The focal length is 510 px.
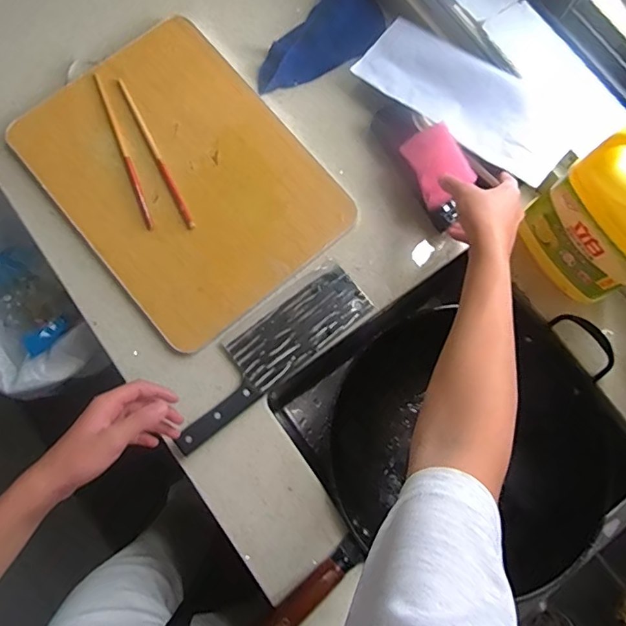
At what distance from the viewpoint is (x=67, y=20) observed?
0.71 meters

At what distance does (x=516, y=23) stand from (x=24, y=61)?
667 mm

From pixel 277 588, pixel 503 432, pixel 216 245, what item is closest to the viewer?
pixel 503 432

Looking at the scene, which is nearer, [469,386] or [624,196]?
[469,386]

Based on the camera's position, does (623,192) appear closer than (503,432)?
No

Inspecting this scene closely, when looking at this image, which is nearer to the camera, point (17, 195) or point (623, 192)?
point (623, 192)

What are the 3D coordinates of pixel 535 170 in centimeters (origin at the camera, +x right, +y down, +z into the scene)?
(26.4, -16.9, 60.0)

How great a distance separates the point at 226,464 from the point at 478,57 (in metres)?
0.60

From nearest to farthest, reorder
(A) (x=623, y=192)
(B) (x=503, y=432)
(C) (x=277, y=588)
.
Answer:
(B) (x=503, y=432) < (A) (x=623, y=192) < (C) (x=277, y=588)

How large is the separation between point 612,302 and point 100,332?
669mm

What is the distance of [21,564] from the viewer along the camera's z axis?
1152mm

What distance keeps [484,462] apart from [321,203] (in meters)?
0.42

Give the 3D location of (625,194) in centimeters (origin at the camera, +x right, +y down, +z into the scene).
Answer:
(30.3, -11.5, 49.1)

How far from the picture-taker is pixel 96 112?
672 mm

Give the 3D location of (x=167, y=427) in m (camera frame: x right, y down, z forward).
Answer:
(-0.147, 0.115, 0.510)

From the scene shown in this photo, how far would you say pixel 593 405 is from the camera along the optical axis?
65.2 centimetres

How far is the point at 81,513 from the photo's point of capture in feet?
4.08

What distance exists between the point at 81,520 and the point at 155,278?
0.89 m

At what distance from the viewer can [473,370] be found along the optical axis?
373 millimetres

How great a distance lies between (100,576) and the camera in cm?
70.6

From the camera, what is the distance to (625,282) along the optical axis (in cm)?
55.4

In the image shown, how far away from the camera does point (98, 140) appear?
666 mm

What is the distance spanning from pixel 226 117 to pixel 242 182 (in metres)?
0.10
